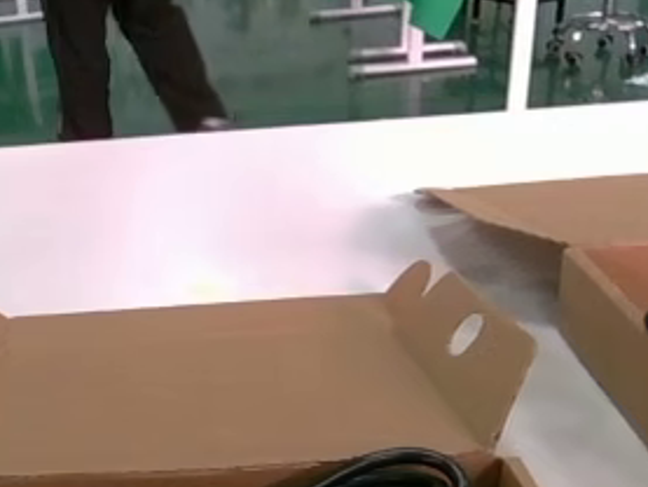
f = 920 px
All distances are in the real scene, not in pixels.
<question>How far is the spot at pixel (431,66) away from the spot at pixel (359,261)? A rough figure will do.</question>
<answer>3.3 meters</answer>
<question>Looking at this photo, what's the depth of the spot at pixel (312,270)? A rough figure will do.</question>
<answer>0.6 meters</answer>
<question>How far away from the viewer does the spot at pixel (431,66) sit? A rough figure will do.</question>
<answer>3.8 meters</answer>
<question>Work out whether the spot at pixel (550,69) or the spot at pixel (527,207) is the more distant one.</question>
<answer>the spot at pixel (550,69)</answer>
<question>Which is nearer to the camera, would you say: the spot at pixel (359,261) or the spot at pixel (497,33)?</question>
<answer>the spot at pixel (359,261)</answer>
